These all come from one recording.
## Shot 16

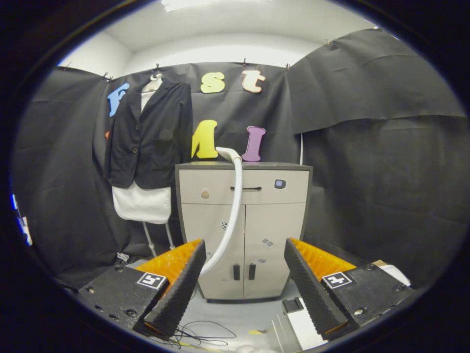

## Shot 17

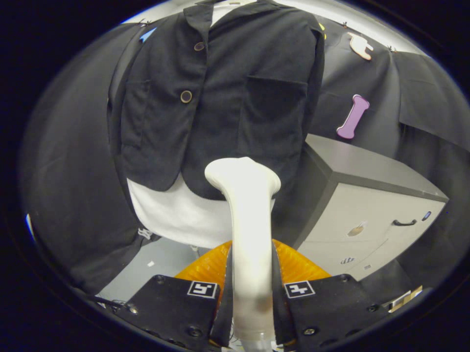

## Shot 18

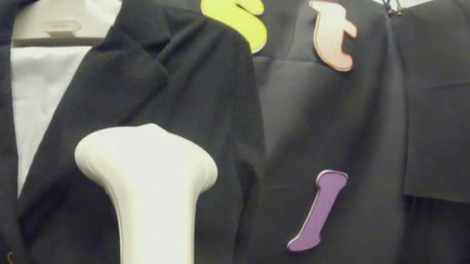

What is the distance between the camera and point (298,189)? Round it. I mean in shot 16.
Maybe 23 inches.

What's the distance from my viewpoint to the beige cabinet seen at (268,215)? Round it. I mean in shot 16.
The depth is 24 inches.

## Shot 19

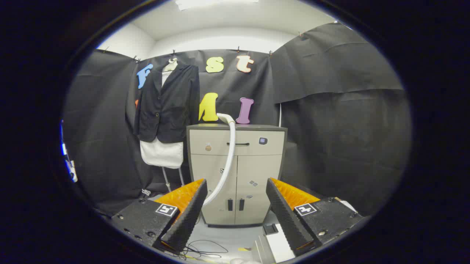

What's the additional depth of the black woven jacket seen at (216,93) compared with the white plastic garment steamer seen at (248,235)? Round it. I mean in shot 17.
By about 4 inches.

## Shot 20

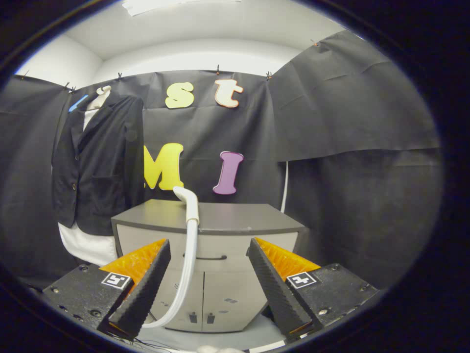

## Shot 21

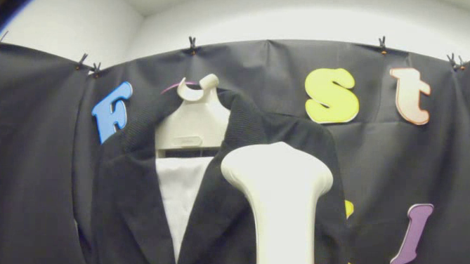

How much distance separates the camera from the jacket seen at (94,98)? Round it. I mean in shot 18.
9 inches.

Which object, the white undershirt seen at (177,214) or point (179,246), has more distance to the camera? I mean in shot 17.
Point (179,246), I'd say.

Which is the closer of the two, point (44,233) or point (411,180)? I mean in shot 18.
Point (44,233) is closer.

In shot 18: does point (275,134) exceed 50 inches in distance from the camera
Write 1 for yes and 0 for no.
0

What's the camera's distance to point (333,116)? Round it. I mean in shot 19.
Estimated at 22 inches.

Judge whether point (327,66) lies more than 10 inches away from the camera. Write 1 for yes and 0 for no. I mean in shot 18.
1

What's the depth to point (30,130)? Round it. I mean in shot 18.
Approximately 8 inches.

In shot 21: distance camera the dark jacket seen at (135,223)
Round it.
The dark jacket seen at (135,223) sits about 11 inches away.

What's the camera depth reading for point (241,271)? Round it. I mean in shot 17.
Around 4 inches.

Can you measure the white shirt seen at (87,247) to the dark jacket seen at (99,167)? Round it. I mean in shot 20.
They're about 14 inches apart.

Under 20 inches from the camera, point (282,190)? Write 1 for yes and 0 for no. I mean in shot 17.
1

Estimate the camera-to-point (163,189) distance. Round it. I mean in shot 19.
I'd estimate 50 inches.

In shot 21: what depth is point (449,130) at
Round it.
Maybe 24 inches.

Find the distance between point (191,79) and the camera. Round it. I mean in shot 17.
About 8 inches.

